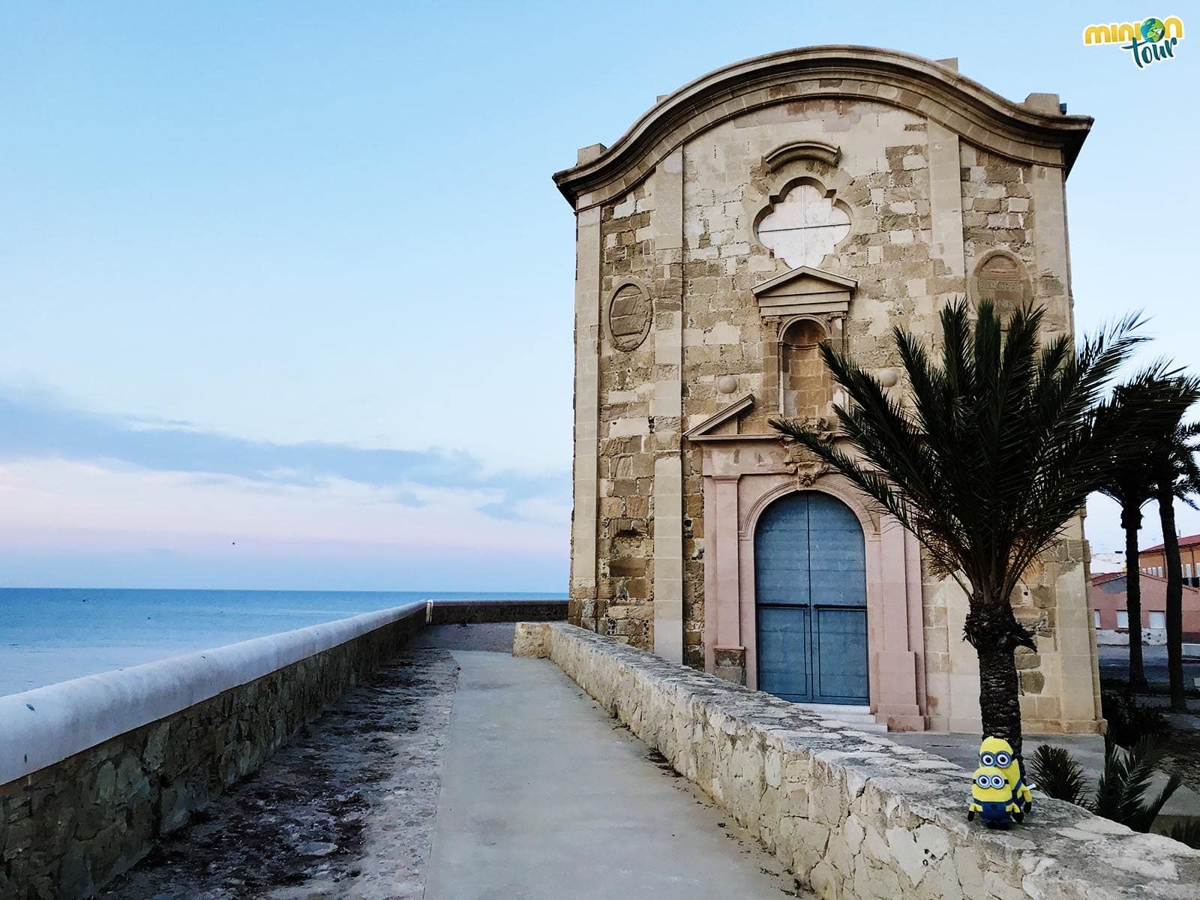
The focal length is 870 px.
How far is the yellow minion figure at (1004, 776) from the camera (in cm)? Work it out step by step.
Edge pixels: (999, 737), (1000, 827)
Actual size ≈ 27.6 cm
Apparent size = √((1000 − 999)² + (827 − 737)²) = 90 px
Distance from the camera = focal length × actual size ÷ apparent size = 870 × 27.6 ÷ 90 = 266.8 cm
